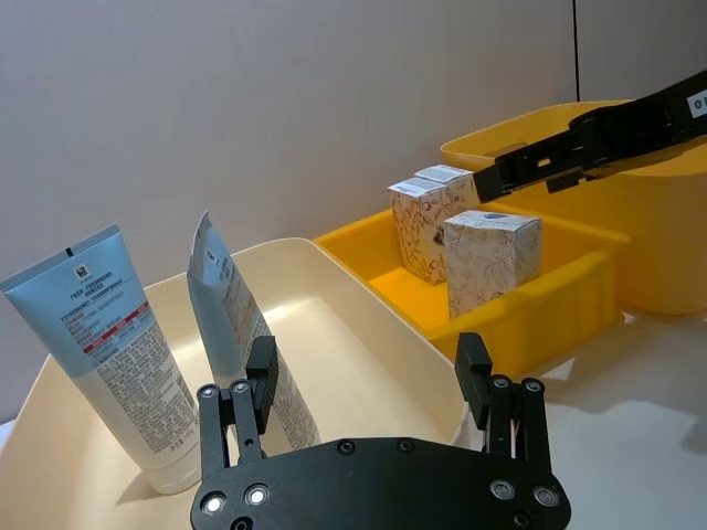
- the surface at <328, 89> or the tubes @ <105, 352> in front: tubes @ <105, 352>
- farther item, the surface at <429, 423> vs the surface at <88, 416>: surface at <88, 416>
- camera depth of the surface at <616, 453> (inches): 10
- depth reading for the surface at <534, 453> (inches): 5
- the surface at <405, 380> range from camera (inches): 12
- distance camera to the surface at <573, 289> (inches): 11
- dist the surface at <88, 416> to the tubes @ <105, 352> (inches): 6
